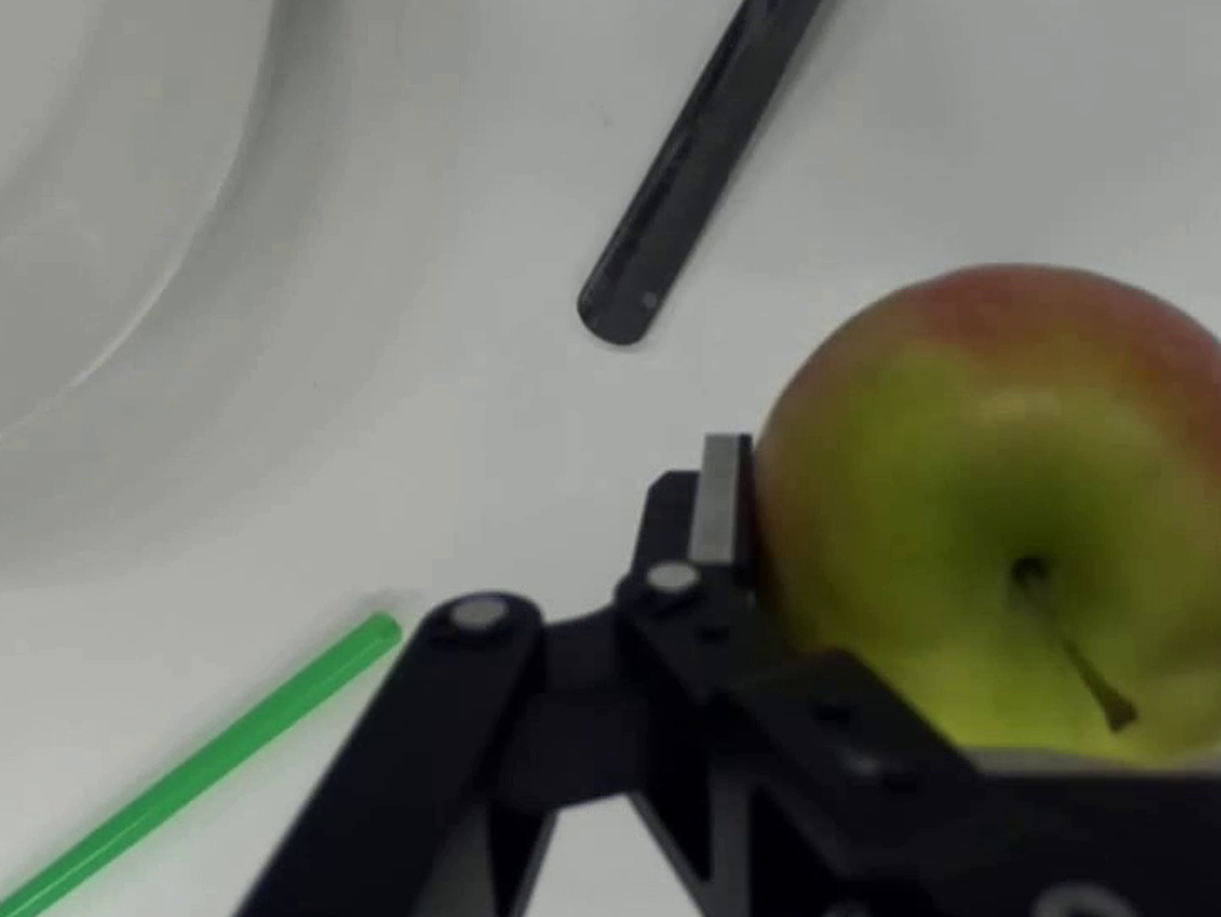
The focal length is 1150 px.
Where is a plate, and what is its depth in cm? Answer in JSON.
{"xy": [192, 53], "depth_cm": 21.3}
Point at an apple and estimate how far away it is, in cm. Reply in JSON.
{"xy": [1035, 424], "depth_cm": 13.0}
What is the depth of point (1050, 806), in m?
0.086
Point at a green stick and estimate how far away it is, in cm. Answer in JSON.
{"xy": [165, 796], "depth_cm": 25.8}
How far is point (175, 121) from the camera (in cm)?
21.5
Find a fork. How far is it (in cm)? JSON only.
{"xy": [764, 39], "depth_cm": 21.6}
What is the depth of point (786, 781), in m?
0.087
